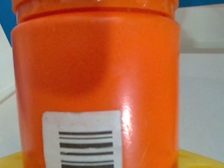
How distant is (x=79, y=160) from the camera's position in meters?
0.051

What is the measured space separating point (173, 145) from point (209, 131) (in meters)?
0.345

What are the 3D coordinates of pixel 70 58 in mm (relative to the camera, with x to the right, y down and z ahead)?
(-10, -6, 49)

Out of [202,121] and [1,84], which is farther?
[1,84]

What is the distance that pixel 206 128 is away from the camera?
14.59 inches

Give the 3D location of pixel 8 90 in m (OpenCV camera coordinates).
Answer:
(-0.333, 0.022, 0.617)

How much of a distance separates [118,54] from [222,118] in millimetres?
399

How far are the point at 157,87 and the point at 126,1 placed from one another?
0.024 meters

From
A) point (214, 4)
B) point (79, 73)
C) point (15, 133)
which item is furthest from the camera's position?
point (214, 4)

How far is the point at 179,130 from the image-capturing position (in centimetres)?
37.8

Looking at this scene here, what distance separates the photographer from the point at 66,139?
0.168 feet

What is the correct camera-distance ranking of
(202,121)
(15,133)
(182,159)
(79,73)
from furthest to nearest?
(15,133) > (202,121) > (182,159) > (79,73)

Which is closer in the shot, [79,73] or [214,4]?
[79,73]

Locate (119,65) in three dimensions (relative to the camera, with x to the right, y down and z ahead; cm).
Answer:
(0.2, -0.5, 5.0)

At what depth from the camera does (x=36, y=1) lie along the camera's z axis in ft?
0.166

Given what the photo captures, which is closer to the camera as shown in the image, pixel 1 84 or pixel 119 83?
pixel 119 83

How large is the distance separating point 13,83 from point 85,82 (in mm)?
664

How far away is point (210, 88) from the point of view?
1.526ft

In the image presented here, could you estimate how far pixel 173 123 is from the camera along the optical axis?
62 mm

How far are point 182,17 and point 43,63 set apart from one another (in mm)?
659

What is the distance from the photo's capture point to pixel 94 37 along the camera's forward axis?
0.048 meters

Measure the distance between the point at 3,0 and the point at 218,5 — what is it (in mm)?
634

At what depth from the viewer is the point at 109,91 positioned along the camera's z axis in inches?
1.98
